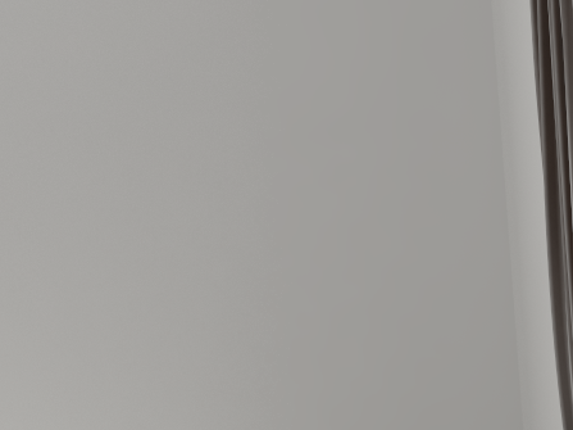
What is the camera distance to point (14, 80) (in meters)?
3.91

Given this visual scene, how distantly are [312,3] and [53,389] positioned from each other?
1595 millimetres

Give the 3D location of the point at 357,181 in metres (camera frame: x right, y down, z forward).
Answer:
(0.24, -0.11, 3.91)

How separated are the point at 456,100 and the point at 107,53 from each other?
1.21 m

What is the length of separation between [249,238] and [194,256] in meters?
0.20

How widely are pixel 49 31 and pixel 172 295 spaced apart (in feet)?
3.34

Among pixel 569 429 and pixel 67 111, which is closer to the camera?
pixel 569 429

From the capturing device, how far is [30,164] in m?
3.89

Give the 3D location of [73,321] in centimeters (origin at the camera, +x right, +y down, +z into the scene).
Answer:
(-73, 37, 385)

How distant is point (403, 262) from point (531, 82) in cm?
76

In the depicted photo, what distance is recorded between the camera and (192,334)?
12.6 ft

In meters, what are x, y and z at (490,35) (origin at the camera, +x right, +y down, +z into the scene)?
(0.68, -0.60, 3.95)

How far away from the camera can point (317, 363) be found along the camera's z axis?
385cm

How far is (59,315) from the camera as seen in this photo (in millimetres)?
3852

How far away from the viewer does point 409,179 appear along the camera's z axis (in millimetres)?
3909

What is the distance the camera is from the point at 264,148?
12.8ft

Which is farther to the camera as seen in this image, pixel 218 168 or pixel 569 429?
pixel 218 168

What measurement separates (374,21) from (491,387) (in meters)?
1.29

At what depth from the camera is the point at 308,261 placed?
3881 millimetres

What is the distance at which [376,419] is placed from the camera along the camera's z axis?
384cm
